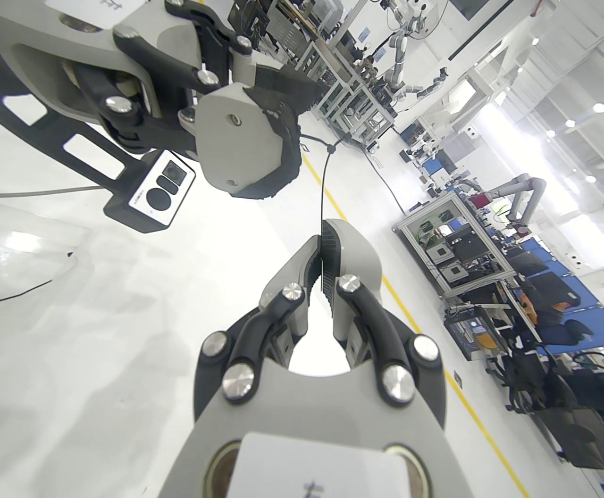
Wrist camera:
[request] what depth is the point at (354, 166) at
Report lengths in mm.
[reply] 3424 millimeters
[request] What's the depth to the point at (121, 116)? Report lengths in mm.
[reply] 91 millimeters
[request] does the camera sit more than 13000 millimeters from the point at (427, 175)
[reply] no
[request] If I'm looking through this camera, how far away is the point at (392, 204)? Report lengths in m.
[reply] 3.789 meters
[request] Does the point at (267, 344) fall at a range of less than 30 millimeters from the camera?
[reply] no
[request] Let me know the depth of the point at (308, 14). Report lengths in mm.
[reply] 3176 millimeters
